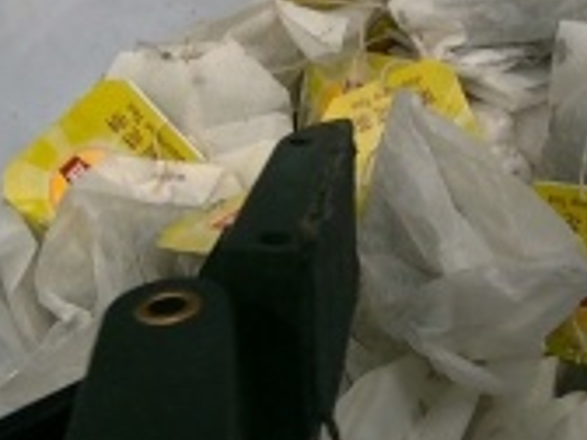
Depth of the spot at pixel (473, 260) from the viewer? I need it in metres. ~0.100 m
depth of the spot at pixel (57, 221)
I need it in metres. ~0.139 m
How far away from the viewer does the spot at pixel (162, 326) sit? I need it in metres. ~0.070 m
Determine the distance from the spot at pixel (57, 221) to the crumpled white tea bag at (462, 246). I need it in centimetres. ~7.3 cm
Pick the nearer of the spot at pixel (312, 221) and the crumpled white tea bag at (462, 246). The spot at pixel (312, 221)
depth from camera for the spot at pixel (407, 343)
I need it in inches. ~4.4 in
